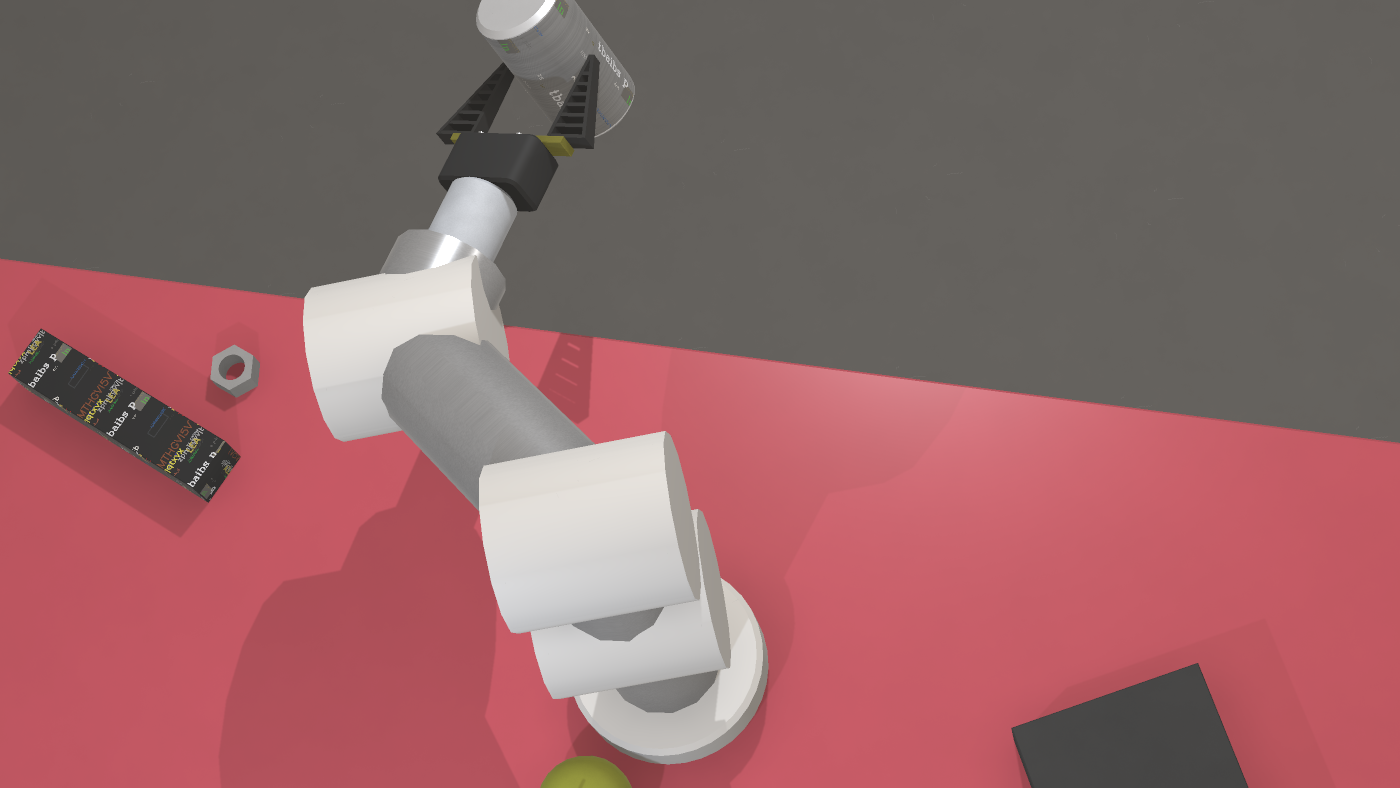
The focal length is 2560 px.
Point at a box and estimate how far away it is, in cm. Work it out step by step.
Position in the image: (125, 415)
Opposite edges: (24, 352), (225, 477)
Span in the image = sqrt((225 - 24)^2 + (477 - 352)^2) = 237 px
Real span ≈ 18.9 cm
Distance = focal length * real span / span in the image = 2560 * 18.9 / 237 = 204.2 cm
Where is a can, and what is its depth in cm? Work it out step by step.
Position in the image: (555, 54)
Opposite edges: (521, 84), (594, 27)
Span in the image = sqrt((594 - 521)^2 + (84 - 27)^2) = 93 px
Real span ≈ 6.5 cm
Distance = focal length * real span / span in the image = 2560 * 6.5 / 93 = 178.9 cm
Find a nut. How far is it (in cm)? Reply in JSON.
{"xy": [229, 360], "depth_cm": 195.2}
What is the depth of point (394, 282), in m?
1.69
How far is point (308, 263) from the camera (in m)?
2.83
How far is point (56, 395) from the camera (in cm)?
193.4
